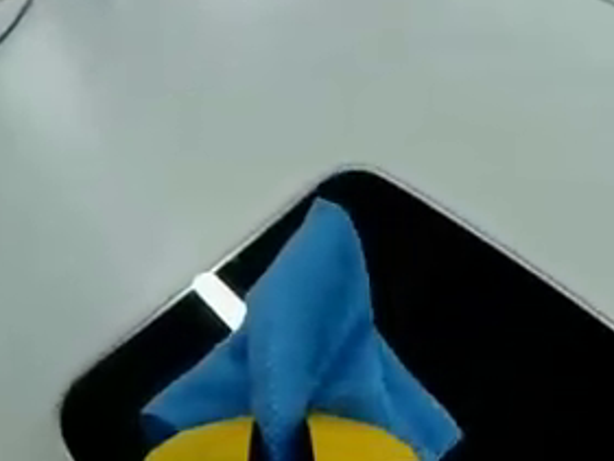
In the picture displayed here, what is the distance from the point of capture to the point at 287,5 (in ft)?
1.011

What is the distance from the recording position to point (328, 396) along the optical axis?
0.114 meters

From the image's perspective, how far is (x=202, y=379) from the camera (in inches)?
4.82

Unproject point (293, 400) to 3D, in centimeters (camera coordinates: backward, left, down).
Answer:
(-10.8, 0.3, 4.2)

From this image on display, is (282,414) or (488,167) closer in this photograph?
(282,414)

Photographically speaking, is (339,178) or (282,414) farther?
(339,178)

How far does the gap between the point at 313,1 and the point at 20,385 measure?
303 mm

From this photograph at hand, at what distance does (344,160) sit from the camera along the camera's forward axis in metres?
0.204

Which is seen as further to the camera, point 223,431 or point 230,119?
point 230,119

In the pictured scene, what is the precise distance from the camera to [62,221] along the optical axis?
0.199 metres

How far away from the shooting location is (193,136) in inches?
8.86

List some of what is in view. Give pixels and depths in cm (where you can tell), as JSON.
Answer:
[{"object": "dark mirror", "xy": [580, 424]}, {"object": "white table", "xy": [405, 7], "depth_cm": 29.1}, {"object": "blue cleaning cloth", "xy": [309, 335], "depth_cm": 12.0}]

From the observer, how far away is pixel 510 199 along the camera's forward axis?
181 millimetres

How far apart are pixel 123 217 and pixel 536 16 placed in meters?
0.299

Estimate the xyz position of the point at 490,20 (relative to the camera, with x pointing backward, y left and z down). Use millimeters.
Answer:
(-272, -127, -139)

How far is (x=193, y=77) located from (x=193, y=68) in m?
0.011

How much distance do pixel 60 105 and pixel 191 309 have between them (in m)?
0.193

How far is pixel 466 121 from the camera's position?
21.2 cm
